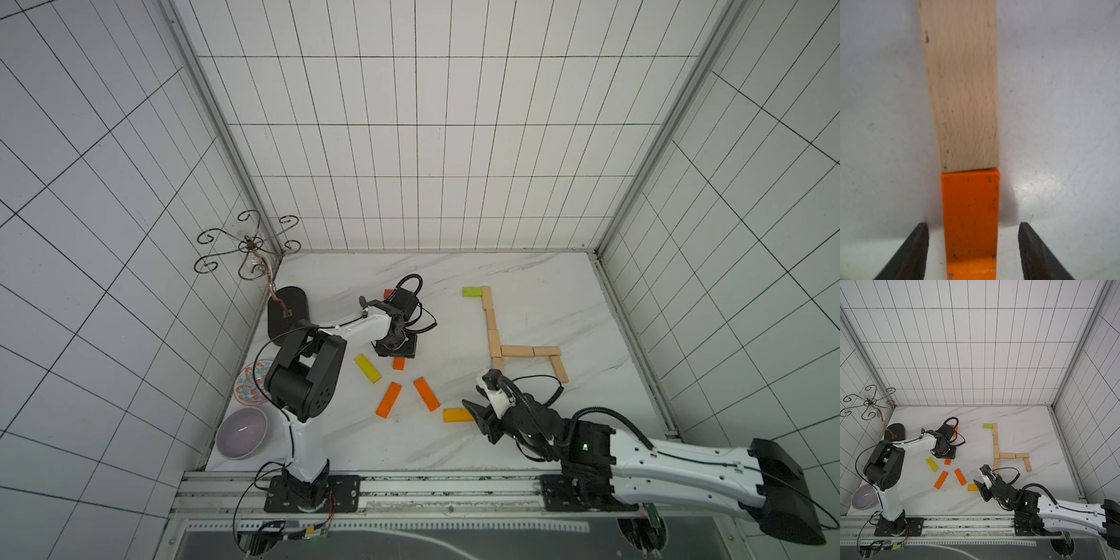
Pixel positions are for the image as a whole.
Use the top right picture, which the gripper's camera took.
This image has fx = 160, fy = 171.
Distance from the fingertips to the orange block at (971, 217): 2.1 cm.
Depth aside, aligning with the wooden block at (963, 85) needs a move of 0.2 cm to the left and 7.8 cm up.
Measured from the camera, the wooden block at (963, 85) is 6.4 cm away.
